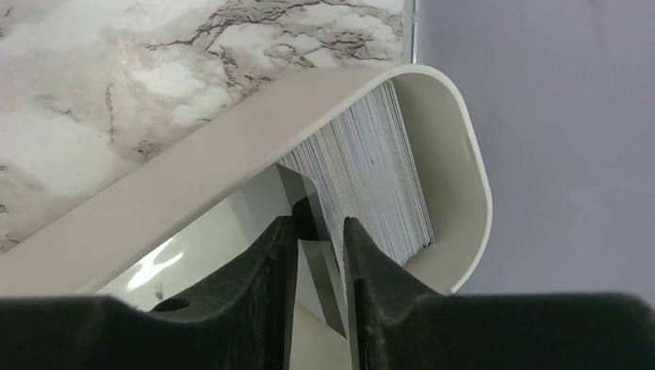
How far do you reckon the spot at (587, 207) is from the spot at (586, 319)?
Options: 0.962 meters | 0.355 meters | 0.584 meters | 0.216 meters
0.216 meters
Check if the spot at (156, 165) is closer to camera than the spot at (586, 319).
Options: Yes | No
No
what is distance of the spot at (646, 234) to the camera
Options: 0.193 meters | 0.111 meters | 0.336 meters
0.193 meters
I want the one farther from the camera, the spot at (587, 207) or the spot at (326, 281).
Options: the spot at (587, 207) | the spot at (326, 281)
the spot at (587, 207)
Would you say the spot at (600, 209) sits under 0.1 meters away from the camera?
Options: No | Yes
No
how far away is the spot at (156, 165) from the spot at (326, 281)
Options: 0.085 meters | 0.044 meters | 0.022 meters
0.085 meters
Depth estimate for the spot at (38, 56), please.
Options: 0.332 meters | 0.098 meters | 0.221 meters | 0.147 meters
0.147 meters
